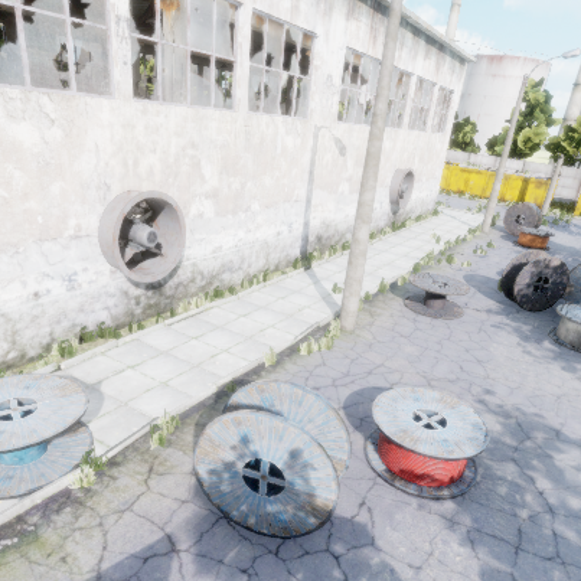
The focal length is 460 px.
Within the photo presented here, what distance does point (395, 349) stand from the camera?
40.9 ft

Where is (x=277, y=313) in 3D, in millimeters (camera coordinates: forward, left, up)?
(14071, 362, -754)

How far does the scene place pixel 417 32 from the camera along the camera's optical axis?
23.1m

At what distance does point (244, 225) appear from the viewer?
15.5m

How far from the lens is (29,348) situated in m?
10.2

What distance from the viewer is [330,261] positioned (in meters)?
19.8

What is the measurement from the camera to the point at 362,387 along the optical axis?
412 inches

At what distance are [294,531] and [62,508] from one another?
340 cm

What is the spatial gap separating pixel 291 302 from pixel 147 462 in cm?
819

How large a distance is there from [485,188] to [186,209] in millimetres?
39037

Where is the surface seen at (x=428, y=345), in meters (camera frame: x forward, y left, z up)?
(12.91, -3.98, -1.60)

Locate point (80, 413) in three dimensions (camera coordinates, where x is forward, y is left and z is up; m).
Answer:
(7.37, 3.32, -1.97)

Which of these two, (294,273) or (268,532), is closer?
(268,532)

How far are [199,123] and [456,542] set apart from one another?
11.3 m

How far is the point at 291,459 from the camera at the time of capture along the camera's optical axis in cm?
582

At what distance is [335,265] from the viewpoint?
19209mm

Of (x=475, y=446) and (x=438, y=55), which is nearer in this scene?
(x=475, y=446)

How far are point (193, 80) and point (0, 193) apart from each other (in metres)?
37.5

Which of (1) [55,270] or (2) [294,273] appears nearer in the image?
(1) [55,270]

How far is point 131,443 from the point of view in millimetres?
8039

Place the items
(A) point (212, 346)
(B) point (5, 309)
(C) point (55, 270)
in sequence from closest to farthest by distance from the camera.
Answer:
(B) point (5, 309) < (C) point (55, 270) < (A) point (212, 346)

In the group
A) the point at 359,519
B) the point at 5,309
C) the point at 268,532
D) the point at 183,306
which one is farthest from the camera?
the point at 183,306

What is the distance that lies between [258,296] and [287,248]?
3483 mm
